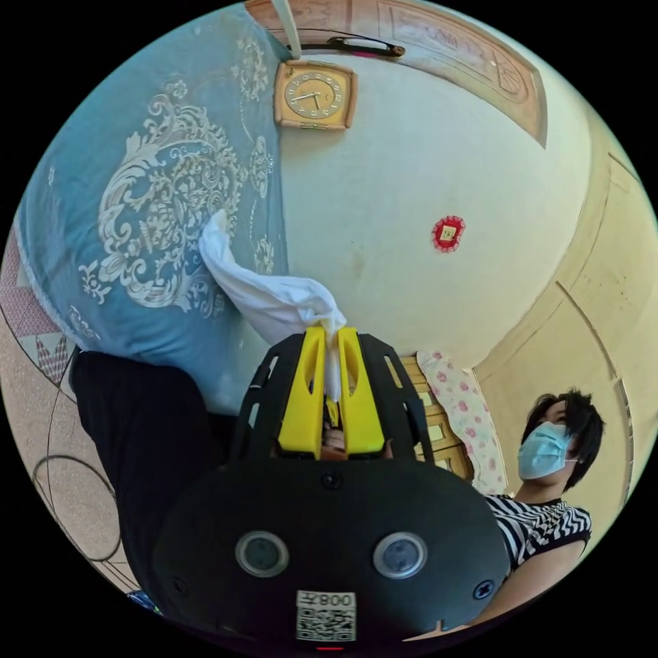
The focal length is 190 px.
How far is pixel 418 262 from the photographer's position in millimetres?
1204

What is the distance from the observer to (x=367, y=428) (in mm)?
67

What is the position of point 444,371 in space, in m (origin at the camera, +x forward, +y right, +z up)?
(1.927, 1.284, -0.424)

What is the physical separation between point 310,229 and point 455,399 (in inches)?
80.38

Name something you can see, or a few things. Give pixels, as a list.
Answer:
- white t-shirt [263,297]

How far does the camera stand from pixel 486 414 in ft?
5.129

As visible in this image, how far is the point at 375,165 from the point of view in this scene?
2.420ft

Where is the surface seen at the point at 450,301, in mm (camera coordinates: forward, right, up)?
(1491, 1057, 286)

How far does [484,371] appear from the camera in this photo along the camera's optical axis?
94.71 inches

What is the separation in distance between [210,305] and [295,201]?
34.08 inches

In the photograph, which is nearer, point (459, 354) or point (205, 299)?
point (205, 299)

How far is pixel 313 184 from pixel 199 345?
0.957m

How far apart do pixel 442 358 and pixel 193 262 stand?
2402mm

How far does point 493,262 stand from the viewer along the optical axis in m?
1.162

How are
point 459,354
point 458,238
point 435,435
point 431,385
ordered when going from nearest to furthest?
point 458,238, point 435,435, point 431,385, point 459,354

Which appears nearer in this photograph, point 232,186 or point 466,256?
point 232,186

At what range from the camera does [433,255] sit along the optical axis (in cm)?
115.8

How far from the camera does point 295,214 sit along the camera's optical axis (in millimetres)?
930
